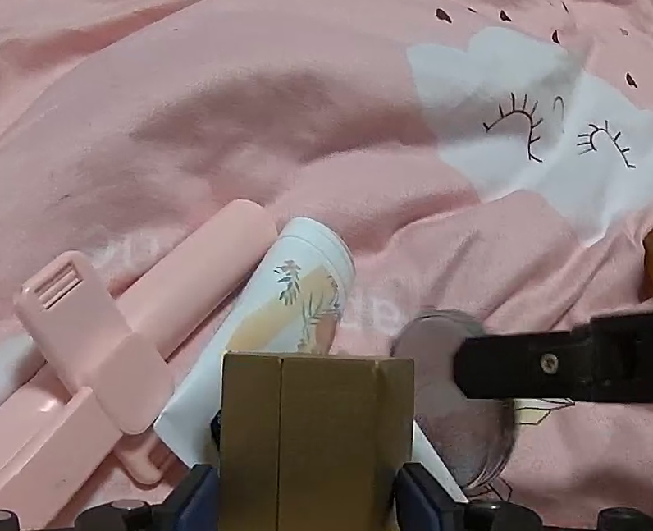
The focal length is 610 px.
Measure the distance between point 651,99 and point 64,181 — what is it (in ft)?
1.408

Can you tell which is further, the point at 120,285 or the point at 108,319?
the point at 120,285

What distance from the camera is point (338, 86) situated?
285mm

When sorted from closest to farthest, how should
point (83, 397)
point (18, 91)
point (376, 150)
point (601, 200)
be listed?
point (83, 397) < point (18, 91) < point (376, 150) < point (601, 200)

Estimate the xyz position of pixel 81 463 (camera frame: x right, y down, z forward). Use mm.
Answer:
(-68, 54, 154)

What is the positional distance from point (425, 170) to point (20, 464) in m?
0.236

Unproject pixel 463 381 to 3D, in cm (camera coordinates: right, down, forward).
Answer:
(4.0, 3.3, 17.3)

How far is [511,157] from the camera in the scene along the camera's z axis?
0.353m

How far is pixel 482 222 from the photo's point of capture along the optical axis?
0.980 ft

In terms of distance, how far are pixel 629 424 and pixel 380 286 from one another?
0.428 ft

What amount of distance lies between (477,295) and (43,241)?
0.183 metres

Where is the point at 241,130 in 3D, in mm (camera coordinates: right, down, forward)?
(-37, -60, 262)

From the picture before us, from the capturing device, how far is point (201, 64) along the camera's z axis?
25.9cm

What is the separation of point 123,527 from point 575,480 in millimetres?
196

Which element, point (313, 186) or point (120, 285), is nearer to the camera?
point (120, 285)

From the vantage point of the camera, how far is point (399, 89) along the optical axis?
303 millimetres

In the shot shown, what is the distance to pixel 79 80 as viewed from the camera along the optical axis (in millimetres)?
248

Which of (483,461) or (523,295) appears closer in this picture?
(483,461)

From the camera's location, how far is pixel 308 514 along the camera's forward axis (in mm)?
134

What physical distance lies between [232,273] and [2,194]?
92mm

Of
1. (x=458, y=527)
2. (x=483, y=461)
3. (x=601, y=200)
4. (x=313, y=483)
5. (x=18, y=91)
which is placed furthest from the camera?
(x=601, y=200)

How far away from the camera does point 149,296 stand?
0.209 metres

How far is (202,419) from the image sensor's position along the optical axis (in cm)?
18.4
